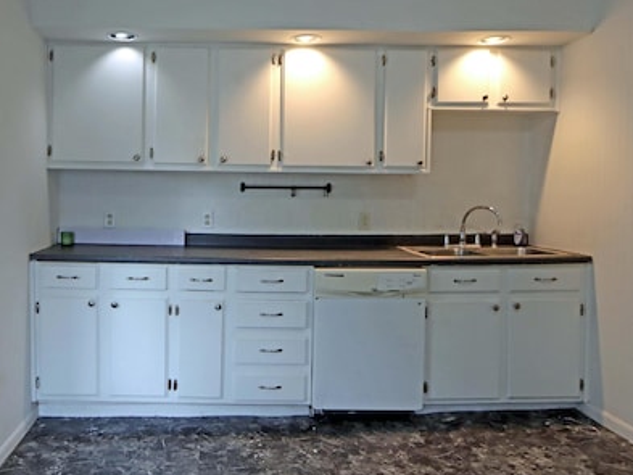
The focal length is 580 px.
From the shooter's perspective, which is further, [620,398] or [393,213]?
[393,213]

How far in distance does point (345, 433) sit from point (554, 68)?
2.47m

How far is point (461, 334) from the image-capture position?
3.30m

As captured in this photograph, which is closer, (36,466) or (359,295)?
(36,466)

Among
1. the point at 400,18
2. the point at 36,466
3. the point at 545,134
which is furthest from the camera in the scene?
the point at 545,134

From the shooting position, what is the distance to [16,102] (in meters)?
2.89

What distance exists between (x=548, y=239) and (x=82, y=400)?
116 inches

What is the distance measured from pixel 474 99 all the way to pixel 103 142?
224 centimetres

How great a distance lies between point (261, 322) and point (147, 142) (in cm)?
127

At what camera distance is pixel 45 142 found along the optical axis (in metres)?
3.34

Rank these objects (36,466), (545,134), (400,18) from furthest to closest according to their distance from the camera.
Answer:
(545,134)
(400,18)
(36,466)

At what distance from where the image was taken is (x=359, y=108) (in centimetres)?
345

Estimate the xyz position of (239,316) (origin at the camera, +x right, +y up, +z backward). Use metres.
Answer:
(-0.43, -0.43, -3.19)

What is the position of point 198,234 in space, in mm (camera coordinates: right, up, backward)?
(-769, 24, -3776)

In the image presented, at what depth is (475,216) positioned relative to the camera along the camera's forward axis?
395 centimetres

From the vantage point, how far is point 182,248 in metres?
3.59

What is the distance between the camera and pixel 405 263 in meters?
3.23

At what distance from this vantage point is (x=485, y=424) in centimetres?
326

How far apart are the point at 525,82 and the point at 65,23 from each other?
2683 millimetres

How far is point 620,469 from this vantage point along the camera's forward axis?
8.93ft

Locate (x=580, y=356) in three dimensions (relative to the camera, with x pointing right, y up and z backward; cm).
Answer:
(151, -68, -336)

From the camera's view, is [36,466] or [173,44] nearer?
[36,466]

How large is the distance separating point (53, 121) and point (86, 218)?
0.66 metres
